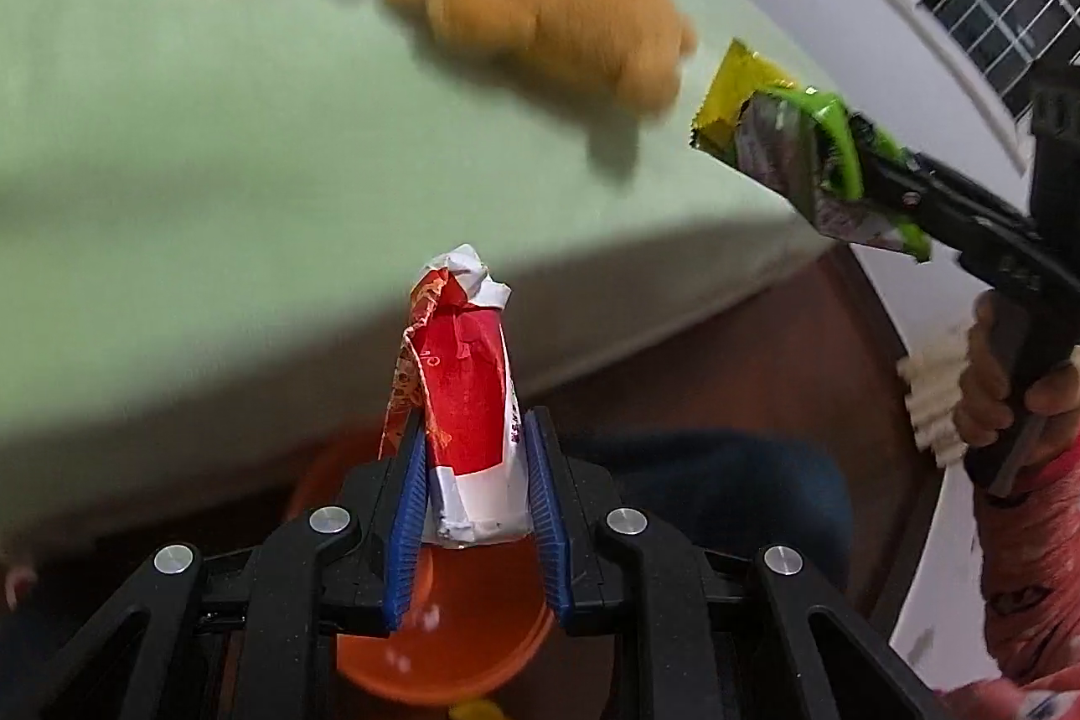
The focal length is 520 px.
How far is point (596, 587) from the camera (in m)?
0.066
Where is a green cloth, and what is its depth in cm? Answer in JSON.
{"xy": [126, 220], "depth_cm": 15.8}
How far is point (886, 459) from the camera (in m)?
1.252
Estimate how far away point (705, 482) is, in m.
0.388
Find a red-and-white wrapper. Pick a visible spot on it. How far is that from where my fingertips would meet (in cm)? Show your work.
Where the fingertips would meet: pixel (481, 437), depth ≈ 13.1 cm
Red-and-white wrapper: pixel (452, 371), depth ≈ 11.9 cm
Ahead = object depth - fingertip depth = 11.9 - 13.1 = -1.2 cm
Right of the fingertips ≈ -0.7 cm
Down from the fingertips ≈ -1.9 cm
Straight-line distance = sqrt(ahead^2 + right^2 + down^2) = sqrt((-1.2)^2 + (-0.7)^2 + (-1.9)^2) = 2.4 cm
